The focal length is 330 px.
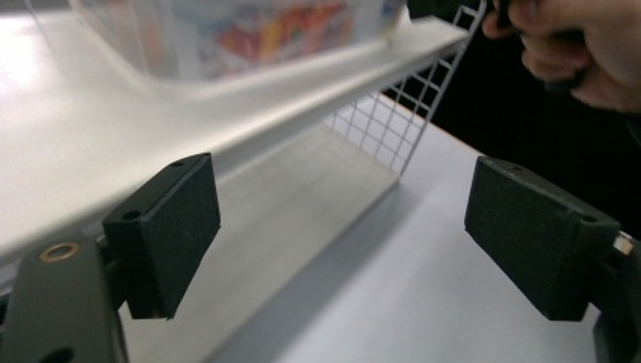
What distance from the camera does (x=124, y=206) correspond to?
7.2 cm

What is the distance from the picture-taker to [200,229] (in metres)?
0.09

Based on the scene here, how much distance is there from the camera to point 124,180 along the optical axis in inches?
4.06

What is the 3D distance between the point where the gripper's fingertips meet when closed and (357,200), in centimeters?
27.4

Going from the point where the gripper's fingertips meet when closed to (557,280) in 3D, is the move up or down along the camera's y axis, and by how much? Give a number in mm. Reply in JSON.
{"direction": "down", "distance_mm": 21}

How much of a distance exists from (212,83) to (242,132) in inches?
1.36

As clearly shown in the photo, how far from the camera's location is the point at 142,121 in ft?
0.45

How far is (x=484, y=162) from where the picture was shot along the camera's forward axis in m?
0.10

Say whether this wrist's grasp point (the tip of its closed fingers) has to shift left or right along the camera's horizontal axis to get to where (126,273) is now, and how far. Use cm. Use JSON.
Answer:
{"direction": "left", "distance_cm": 5.2}

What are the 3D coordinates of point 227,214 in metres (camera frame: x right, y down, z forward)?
(-0.096, 0.033, 0.339)

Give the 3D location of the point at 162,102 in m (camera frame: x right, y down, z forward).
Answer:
(-0.072, -0.036, 0.149)

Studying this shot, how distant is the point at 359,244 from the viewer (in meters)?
0.36

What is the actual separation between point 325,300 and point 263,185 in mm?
144

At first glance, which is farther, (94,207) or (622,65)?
(622,65)

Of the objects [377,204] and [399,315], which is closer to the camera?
[399,315]

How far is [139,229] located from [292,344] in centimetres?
24.4

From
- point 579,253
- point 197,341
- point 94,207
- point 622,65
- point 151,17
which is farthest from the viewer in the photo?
point 197,341

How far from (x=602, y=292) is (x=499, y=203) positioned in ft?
0.10

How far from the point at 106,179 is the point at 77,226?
0.057ft

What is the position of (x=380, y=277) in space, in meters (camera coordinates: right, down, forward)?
(0.061, 0.098, 0.335)

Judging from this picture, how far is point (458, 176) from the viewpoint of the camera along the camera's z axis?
0.48 metres

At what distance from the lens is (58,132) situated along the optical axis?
126mm

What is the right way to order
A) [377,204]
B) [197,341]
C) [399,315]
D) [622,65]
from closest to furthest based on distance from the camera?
[622,65] < [197,341] < [399,315] < [377,204]

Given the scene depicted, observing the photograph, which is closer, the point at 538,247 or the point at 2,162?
the point at 538,247

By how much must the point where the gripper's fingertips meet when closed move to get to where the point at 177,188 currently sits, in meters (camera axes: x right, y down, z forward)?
(-0.045, 0.000, -0.032)

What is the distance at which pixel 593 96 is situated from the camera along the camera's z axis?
0.784ft

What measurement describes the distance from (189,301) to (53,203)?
19.4cm
